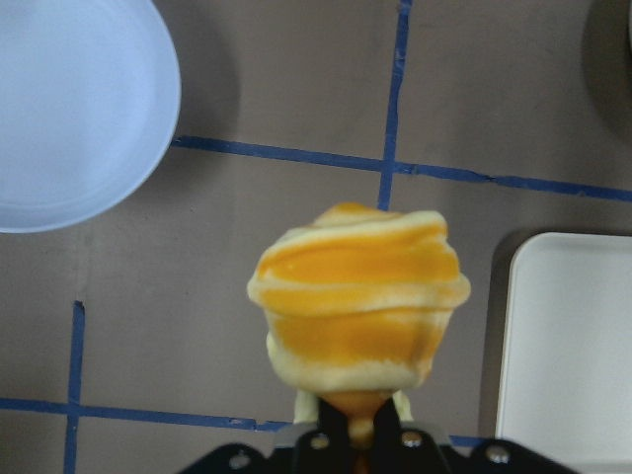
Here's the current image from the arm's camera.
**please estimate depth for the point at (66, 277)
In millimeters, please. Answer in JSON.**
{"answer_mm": 385}

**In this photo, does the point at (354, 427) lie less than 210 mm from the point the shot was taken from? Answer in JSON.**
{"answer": true}

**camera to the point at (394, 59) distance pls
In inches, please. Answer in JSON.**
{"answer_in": 15.2}

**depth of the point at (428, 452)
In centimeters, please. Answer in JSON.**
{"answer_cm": 10.8}

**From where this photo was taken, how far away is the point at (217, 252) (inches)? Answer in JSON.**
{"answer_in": 15.4}

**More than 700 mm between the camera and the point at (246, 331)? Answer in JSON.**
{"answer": false}

